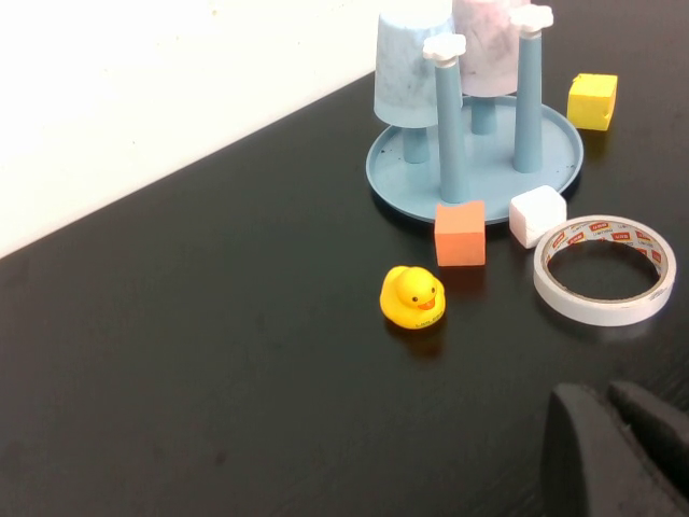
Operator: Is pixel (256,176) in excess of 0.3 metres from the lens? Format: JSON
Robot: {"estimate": true}
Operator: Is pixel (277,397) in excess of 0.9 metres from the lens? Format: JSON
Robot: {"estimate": false}
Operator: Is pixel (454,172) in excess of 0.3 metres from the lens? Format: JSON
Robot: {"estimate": true}
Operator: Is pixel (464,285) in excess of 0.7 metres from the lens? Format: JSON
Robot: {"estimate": false}
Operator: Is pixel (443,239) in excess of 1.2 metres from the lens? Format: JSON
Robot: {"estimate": false}
